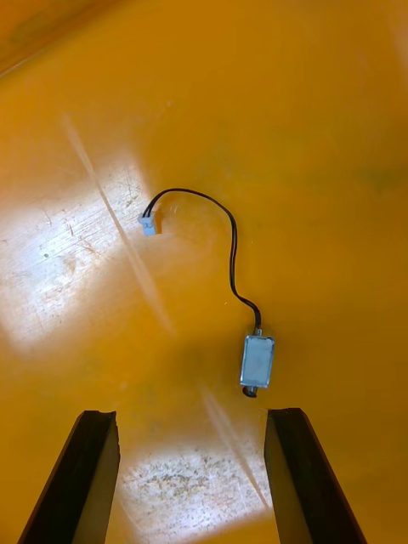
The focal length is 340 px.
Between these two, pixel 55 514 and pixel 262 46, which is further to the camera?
pixel 262 46

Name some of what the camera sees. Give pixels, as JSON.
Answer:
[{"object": "thin black cable", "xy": [234, 231]}]

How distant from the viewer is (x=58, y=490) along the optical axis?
0.07 meters

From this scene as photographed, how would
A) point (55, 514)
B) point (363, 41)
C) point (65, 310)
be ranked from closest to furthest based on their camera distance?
point (55, 514) < point (363, 41) < point (65, 310)

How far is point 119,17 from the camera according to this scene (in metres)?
0.12

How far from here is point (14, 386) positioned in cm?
14.8

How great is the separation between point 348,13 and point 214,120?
57 mm

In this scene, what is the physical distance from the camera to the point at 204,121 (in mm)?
123

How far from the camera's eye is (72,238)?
0.442ft

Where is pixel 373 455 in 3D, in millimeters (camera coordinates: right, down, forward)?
(75, 81, 140)

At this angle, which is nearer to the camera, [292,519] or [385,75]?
[292,519]

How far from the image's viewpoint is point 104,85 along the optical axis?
124 mm

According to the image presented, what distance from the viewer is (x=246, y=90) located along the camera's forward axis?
12.0 centimetres

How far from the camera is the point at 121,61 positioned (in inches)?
4.81

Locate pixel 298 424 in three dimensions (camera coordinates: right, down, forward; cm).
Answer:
(2.8, 4.3, 8.9)

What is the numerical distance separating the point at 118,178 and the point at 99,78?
0.04 metres

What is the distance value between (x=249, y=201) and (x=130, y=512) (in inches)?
5.94

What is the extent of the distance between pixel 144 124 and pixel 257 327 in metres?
0.09
